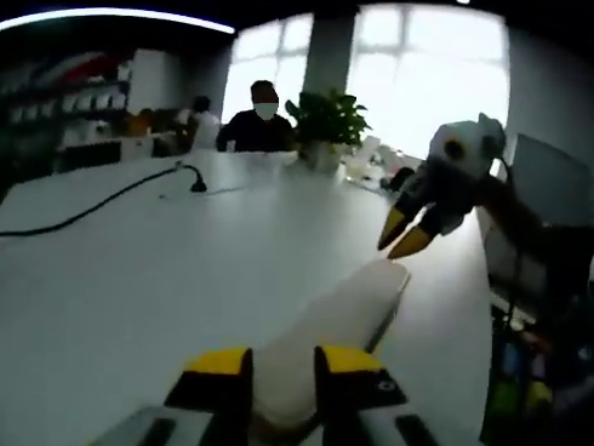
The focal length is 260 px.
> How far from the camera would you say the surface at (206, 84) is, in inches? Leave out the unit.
162
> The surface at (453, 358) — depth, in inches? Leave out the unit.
7
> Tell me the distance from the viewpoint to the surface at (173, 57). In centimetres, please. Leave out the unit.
386
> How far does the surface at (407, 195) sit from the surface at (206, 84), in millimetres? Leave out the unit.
5018
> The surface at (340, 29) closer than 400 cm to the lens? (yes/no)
yes
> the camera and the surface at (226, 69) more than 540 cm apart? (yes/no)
no
